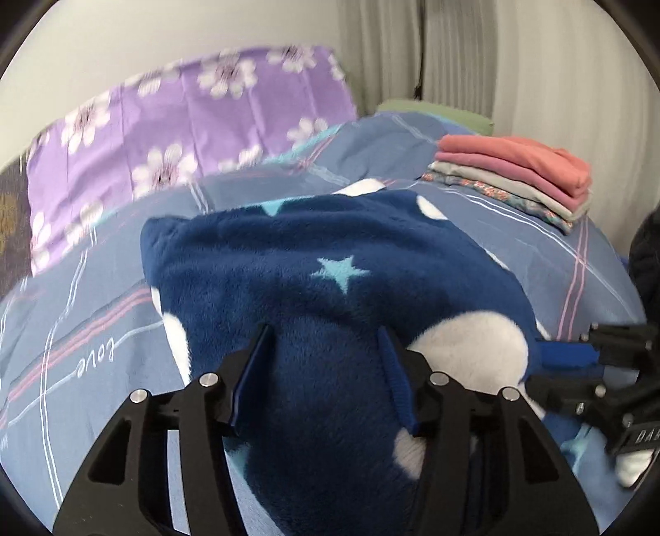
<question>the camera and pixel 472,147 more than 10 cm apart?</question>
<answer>Yes</answer>
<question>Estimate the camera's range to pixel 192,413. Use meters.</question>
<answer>0.055 m</answer>
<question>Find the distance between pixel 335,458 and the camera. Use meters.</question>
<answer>0.073 m</answer>
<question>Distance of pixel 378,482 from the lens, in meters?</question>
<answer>0.065 m</answer>
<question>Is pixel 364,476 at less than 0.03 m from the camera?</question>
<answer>No</answer>
